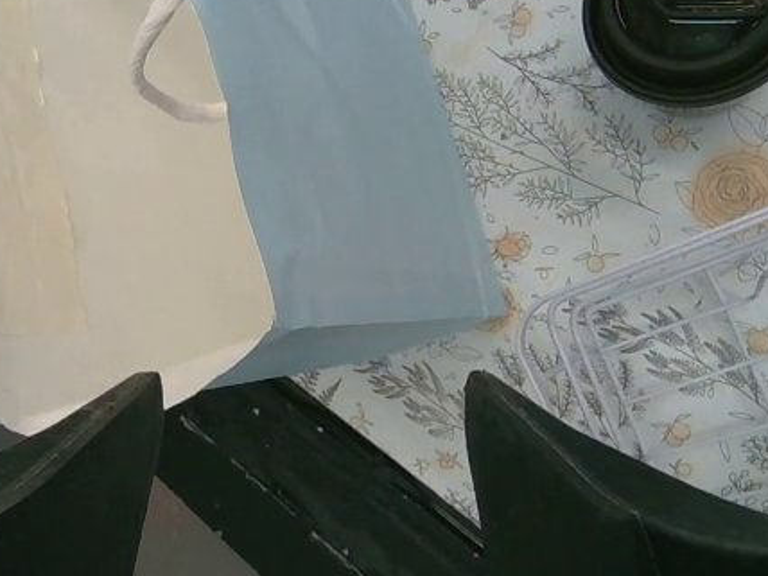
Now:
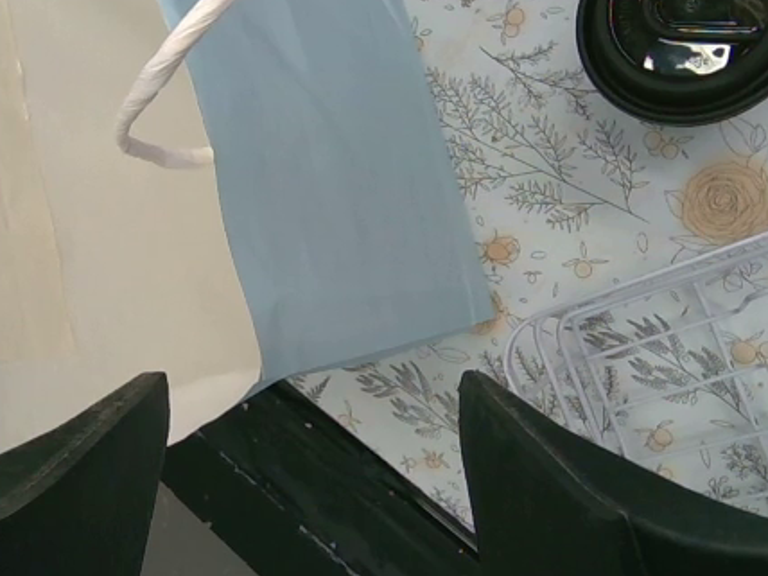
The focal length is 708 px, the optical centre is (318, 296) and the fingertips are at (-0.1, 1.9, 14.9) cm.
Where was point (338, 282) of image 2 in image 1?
[350, 247]
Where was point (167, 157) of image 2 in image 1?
[181, 108]
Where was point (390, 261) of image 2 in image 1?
[401, 238]
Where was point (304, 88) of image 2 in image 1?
[315, 62]
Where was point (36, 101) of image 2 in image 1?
[52, 88]
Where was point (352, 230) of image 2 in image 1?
[364, 202]
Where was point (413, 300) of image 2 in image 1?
[425, 280]
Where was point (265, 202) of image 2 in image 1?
[279, 161]
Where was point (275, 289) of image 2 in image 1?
[289, 244]
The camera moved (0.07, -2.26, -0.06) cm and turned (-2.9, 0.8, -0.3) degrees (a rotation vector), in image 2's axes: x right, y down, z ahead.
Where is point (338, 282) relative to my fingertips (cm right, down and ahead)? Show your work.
Match in image 1: (350, 247)
Lens distortion: small
Corrected for the turn = (350, 247) rotated by (2.9, -0.8, 0.3) degrees = (341, 211)
Disparity in y = 211 - 282 = -71 px
Pixels from centre = 211 - 296 = -85 px
Depth = (focal length · move down - pixels from centre · move ahead) / disparity = (708 · (-2.26) - (-85) · (-0.06)) / (-71) = (-1600.08 - 5.1) / (-71) = -1605.18 / (-71) = 22.6 cm
Right of the camera = (x - centre x) · depth / focal length = (338 - 318) · 22.6 / 708 = 0.6 cm
Down from the camera = (y - centre y) · depth / focal length = (282 - 296) · 22.6 / 708 = -0.4 cm
Offset = (right, down, depth) - fingertips = (0.6, -0.4, 22.6) - (-0.1, 1.9, 14.9) = (0.7, -2.3, 7.7) cm
Between the fingers? no
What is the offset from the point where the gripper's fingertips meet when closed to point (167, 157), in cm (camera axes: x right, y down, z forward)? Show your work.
Match in image 1: (181, 108)
Lens distortion: small
Corrected for the turn = (181, 108) rotated by (2.9, -0.8, 0.3) degrees = (170, 68)
Disparity in y = 68 - 157 = -89 px
Pixels from centre = 68 - 296 = -228 px
Depth = (focal length · move down - pixels from centre · move ahead) / disparity = (708 · (-2.26) - (-228) · (-0.06)) / (-89) = (-1600.08 - 13.68) / (-89) = -1613.76 / (-89) = 18.1 cm
Right of the camera = (x - centre x) · depth / focal length = (167 - 318) · 18.1 / 708 = -3.9 cm
Down from the camera = (y - centre y) · depth / focal length = (157 - 296) · 18.1 / 708 = -3.6 cm
Offset = (right, down, depth) - fingertips = (-3.9, -3.6, 18.1) - (-0.1, 1.9, 14.9) = (-3.8, -5.5, 3.2) cm
Between the fingers? no
